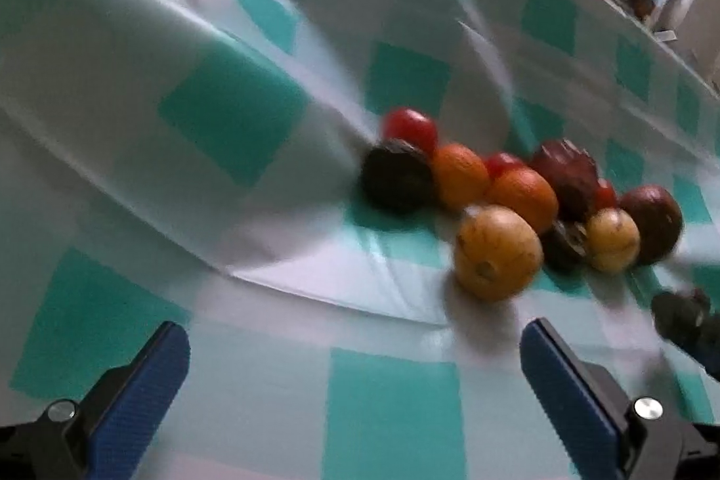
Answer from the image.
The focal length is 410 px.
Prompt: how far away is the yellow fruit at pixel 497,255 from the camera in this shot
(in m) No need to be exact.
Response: About 0.18 metres.

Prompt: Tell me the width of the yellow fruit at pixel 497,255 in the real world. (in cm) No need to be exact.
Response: About 4 centimetres.

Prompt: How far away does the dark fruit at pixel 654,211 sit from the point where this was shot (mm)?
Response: About 244 millimetres.

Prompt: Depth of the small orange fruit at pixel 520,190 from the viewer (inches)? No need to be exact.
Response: About 9 inches.

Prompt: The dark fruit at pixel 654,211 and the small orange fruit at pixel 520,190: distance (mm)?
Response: About 129 millimetres.

